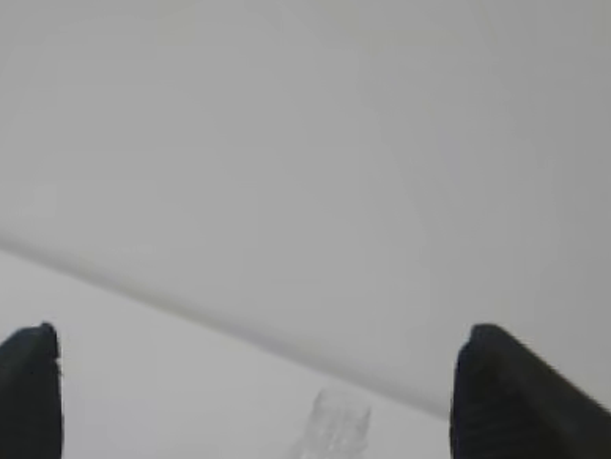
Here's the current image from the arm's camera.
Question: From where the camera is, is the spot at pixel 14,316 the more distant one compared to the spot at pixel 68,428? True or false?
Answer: true

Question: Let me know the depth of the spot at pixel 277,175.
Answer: Approximately 68.2 centimetres.

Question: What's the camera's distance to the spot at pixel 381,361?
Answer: 72.4 centimetres, roughly.

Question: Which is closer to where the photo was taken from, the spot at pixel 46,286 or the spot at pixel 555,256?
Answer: Should be the spot at pixel 555,256.

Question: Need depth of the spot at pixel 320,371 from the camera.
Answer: It's about 73.7 centimetres away.

